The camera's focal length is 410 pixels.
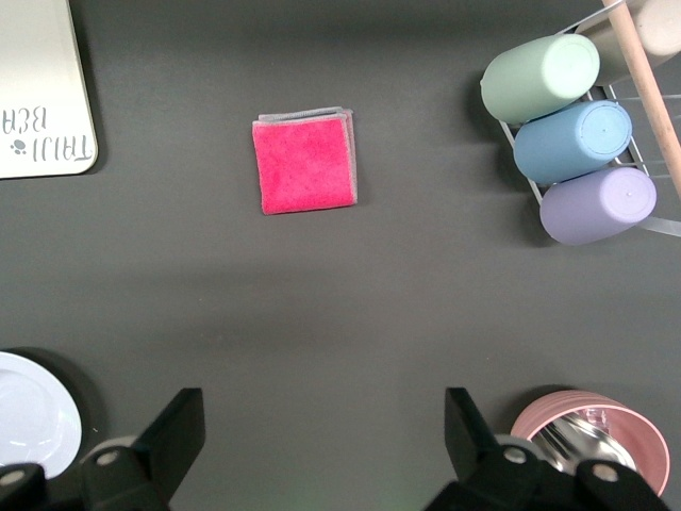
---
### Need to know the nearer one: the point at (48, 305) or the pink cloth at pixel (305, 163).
the pink cloth at pixel (305, 163)

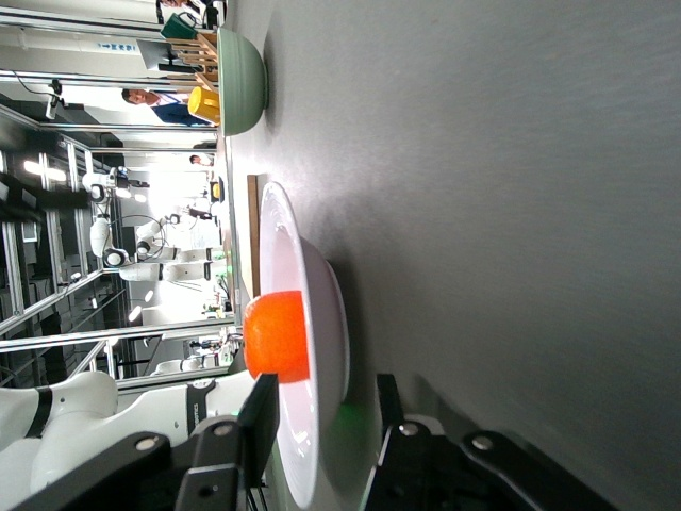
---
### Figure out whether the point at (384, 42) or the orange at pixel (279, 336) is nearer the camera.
the point at (384, 42)

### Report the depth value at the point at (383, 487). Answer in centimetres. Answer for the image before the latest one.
63.2 cm

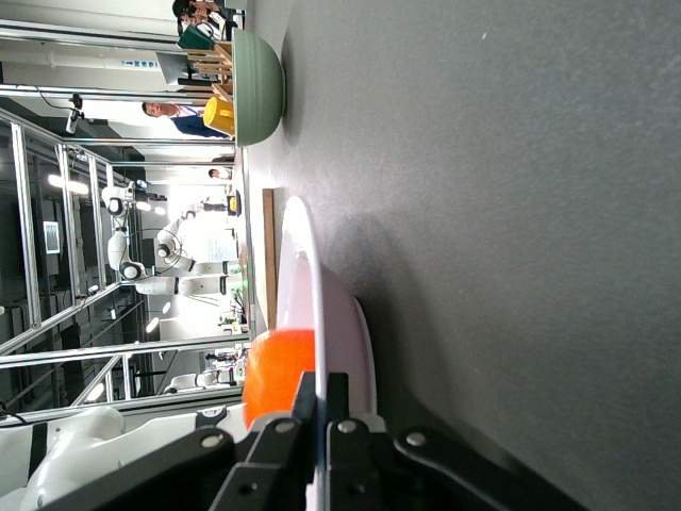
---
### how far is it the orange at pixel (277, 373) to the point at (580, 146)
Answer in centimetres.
17.5 cm

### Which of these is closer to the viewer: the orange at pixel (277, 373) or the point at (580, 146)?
the point at (580, 146)

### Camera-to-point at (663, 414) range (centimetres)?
6.8 cm

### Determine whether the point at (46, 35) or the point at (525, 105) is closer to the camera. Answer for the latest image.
the point at (525, 105)

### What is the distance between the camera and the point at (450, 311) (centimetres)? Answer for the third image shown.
13.4 cm

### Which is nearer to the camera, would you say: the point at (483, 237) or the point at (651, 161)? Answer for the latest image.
the point at (651, 161)

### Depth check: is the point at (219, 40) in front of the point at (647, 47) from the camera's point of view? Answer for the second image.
nope

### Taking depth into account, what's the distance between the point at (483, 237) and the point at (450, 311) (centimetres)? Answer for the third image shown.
3.0 cm

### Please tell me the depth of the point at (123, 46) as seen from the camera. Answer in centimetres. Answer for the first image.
50.4 cm

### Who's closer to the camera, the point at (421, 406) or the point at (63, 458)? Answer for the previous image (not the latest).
the point at (421, 406)

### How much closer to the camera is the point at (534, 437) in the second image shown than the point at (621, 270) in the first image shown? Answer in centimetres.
43.8 cm

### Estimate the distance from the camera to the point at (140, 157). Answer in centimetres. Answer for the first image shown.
52.9 cm

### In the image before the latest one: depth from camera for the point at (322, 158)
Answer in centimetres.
28.3 cm

